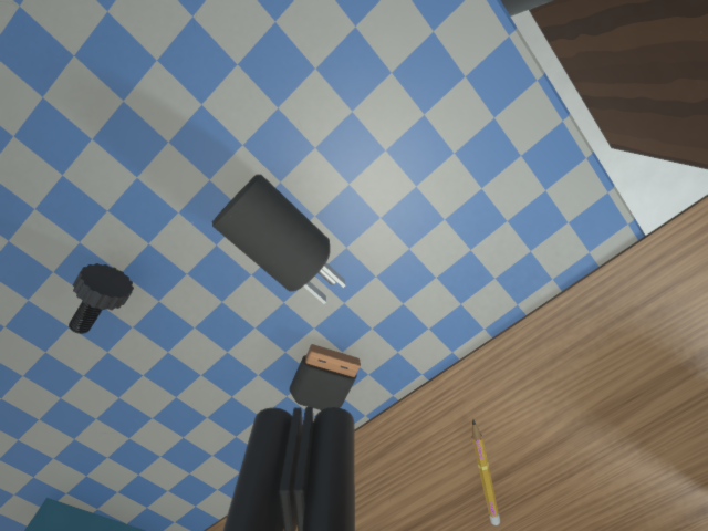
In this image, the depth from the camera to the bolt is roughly 18.3 centimeters.
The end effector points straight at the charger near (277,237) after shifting 1.8 centimeters left and 2.8 centimeters up.
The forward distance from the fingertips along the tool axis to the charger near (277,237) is 7.5 centimeters.
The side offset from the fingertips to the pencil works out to 10.4 centimeters right.
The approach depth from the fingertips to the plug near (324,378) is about 9.5 centimeters.
